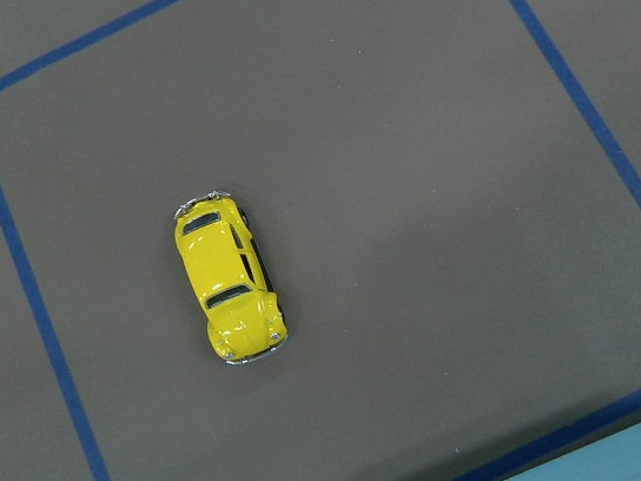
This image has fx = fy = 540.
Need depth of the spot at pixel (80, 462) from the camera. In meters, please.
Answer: 0.363
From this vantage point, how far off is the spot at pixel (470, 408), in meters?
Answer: 0.336
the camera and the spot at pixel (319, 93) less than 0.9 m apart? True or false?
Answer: true
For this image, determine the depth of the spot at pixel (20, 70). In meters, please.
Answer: 0.419
